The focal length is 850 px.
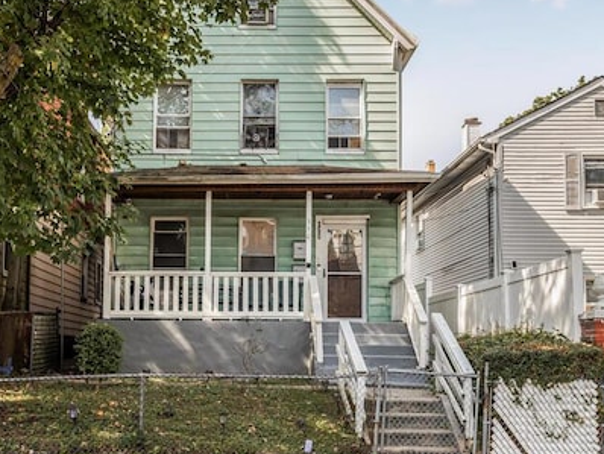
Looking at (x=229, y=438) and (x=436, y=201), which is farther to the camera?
(x=436, y=201)

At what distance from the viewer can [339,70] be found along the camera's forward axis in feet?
58.7

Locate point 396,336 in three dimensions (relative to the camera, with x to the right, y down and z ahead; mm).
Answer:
(1628, 1884, 15009)

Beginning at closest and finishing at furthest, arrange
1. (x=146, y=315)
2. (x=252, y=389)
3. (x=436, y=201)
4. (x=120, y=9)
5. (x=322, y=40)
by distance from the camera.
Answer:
(x=120, y=9) → (x=252, y=389) → (x=146, y=315) → (x=322, y=40) → (x=436, y=201)

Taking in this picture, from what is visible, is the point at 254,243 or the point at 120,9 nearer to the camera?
the point at 120,9

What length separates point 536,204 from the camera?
19.7 metres

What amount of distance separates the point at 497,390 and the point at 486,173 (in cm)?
1082

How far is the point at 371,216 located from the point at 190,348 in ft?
15.9

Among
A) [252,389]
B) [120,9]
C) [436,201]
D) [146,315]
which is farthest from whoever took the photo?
[436,201]

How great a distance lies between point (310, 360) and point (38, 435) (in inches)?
238

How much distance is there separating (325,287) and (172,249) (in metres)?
3.26

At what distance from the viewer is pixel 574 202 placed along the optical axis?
65.0 feet

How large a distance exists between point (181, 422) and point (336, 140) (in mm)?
8620

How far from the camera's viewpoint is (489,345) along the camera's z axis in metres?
11.1

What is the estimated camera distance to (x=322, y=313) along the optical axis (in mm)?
15869

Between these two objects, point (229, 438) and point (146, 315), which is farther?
point (146, 315)

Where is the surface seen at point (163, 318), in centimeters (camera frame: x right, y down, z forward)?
(-251, 165, 1529)

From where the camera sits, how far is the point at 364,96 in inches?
704

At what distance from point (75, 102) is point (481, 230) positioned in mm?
12125

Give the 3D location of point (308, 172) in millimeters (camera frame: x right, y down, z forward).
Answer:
(129, -1079, 16740)

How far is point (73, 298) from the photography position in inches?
813

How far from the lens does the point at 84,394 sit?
11911 millimetres

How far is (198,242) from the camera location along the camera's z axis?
1747 cm
